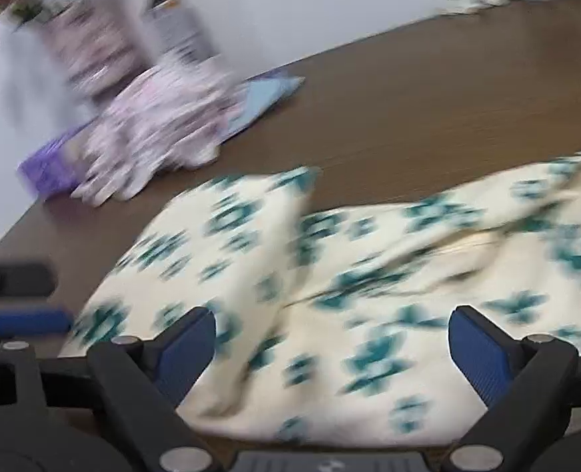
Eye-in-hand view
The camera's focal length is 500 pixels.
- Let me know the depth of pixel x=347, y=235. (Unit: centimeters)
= 27.9
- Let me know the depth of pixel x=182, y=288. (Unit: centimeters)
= 24.4
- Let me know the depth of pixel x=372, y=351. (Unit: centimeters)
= 20.4
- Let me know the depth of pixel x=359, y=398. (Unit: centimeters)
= 19.0
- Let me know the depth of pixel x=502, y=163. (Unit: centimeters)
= 29.6
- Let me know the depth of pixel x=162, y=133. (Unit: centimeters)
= 52.7
